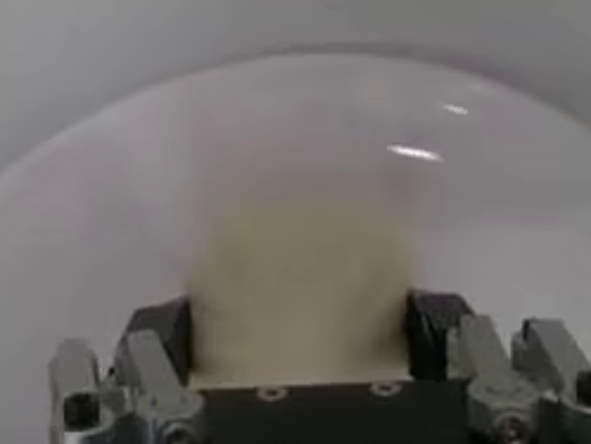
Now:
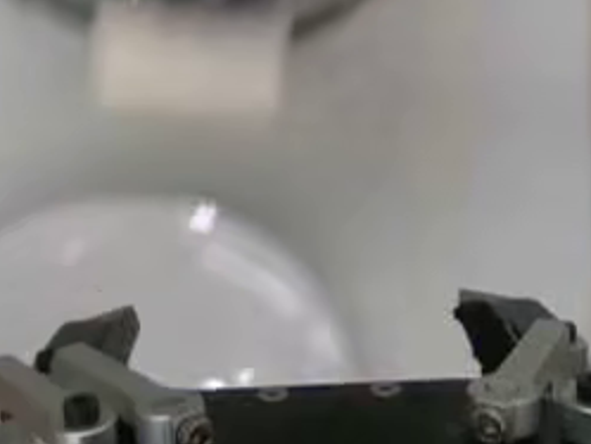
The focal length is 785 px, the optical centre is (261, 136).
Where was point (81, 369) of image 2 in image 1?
on the gripper
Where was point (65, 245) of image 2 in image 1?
[194, 156]
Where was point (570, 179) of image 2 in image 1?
out of view
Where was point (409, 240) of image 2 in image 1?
out of view
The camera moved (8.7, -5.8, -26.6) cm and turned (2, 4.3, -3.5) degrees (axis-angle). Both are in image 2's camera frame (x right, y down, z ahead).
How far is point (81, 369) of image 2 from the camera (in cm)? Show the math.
In image 1: it moves with the camera, so can't triangulate
Estimated depth: about 17.0 cm
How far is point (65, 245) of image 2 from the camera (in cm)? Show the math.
In image 1: (194, 156)
Lens distortion: small
With the camera's turn undone = (194, 156) rotated by (-2, -4.3, 3.5) degrees = (132, 178)
Shift in x = 132 - 65 = 67 px
Pixels from centre = 132 - 261 = -129 px
Depth = (focal length * move right - pixels from centre * move ahead) / shift = (785 * 8.7 - (-129) * (-26.6)) / 67 = (6829.5 - 3431.4) / 67 = 3398.1 / 67 = 50.7 cm
